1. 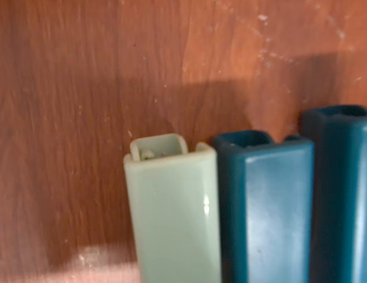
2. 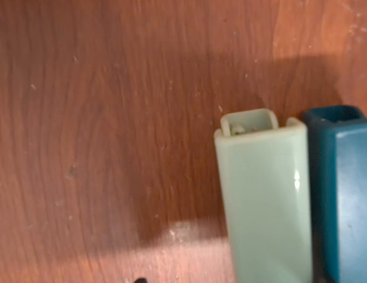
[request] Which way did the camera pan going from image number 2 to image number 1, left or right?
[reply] right
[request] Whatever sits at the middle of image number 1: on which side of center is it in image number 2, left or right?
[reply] right
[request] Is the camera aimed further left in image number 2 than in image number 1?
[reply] yes
